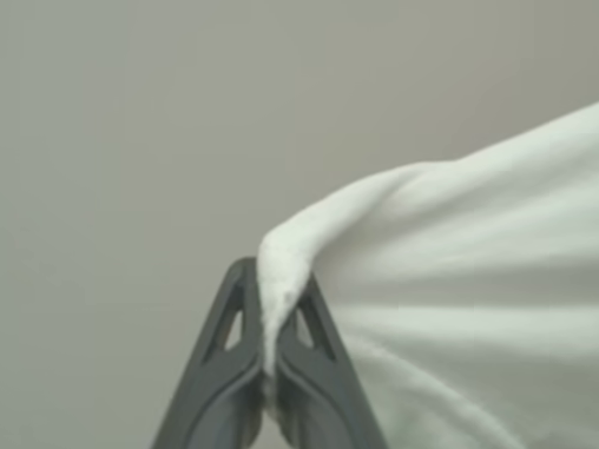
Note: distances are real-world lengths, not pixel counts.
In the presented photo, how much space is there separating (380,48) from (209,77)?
134 millimetres

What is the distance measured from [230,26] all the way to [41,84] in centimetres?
14.4

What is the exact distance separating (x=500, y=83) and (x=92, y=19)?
0.319 meters

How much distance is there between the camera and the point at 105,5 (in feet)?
1.316

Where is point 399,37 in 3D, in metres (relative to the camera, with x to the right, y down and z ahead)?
(0.076, -0.145, 0.457)

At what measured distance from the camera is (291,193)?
463 millimetres

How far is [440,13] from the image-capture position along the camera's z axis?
18.08 inches

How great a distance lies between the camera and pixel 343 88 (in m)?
0.457

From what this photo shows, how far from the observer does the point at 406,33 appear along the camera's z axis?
457 millimetres

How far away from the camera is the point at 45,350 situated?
0.460m

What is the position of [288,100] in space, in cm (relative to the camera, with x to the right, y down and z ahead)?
(-1.0, -9.6, 44.9)

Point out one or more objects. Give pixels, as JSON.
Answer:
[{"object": "garment", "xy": [554, 338]}]

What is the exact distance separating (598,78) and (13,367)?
1.772ft

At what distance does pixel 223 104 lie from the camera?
0.437 m

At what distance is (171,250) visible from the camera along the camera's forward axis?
0.454 metres
